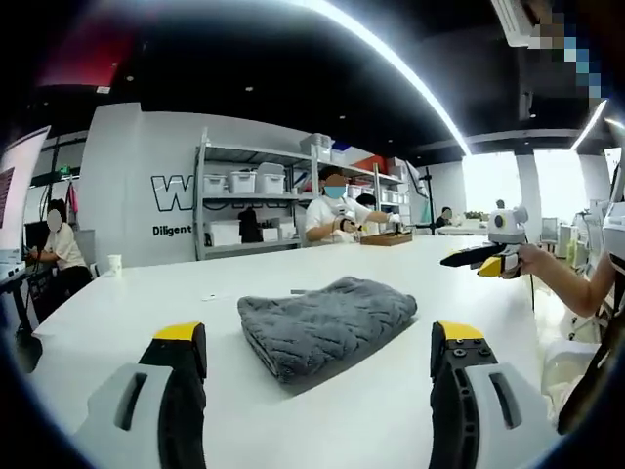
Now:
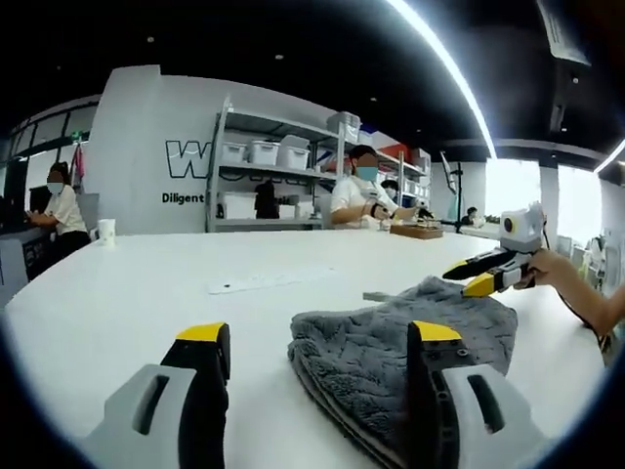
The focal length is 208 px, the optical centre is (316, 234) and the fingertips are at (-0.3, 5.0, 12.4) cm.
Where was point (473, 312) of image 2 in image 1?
[367, 298]
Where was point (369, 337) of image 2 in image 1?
[280, 310]
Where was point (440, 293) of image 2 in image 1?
[349, 287]
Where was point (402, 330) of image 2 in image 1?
[304, 307]
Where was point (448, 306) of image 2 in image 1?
[351, 295]
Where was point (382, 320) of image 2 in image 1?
[292, 303]
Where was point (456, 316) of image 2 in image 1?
[351, 301]
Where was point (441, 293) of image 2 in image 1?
[350, 287]
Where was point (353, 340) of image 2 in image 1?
[270, 312]
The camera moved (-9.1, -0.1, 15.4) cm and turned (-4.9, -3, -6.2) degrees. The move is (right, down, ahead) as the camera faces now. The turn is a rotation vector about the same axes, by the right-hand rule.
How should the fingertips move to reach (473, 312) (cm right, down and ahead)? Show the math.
Same point in image 1: (367, 298)
Lens distortion: too large to triangulate
Depth ≈ 17.0 cm
Right of the camera ≈ 17.6 cm
Down from the camera ≈ 8.7 cm
Offset = (right, down, depth) - fingertips = (17.6, 8.7, 17.0) - (-0.3, 5.0, 12.4) = (17.9, 3.7, 4.6) cm
Between the fingers? no
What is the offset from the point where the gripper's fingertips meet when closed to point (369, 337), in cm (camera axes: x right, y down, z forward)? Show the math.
Same point in image 1: (280, 310)
Lens distortion: too large to triangulate
Depth ≈ 14.8 cm
Right of the camera ≈ 4.3 cm
Down from the camera ≈ 8.3 cm
Offset = (right, down, depth) - fingertips = (4.3, 8.3, 14.8) - (-0.3, 5.0, 12.4) = (4.6, 3.3, 2.4) cm
Between the fingers? no
